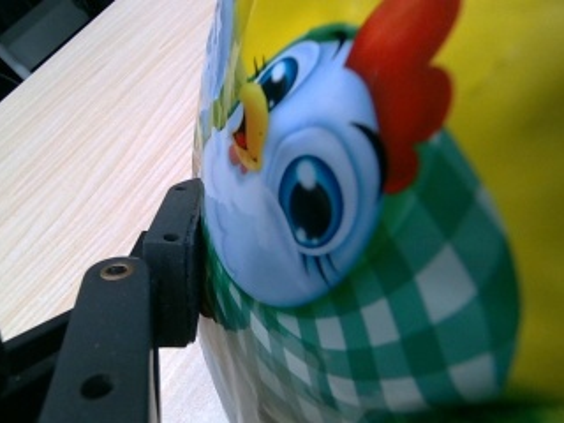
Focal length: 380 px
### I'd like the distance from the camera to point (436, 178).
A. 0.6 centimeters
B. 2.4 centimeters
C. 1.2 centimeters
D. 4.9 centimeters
D. 4.9 centimeters

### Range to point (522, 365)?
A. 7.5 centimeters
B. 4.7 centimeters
B. 4.7 centimeters

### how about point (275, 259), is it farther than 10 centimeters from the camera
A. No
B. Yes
A. No

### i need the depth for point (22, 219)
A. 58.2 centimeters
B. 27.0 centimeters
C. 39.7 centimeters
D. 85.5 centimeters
B. 27.0 centimeters

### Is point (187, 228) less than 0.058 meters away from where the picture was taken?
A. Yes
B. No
B. No

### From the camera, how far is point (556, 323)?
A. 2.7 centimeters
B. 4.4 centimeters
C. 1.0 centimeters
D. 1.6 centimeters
B. 4.4 centimeters

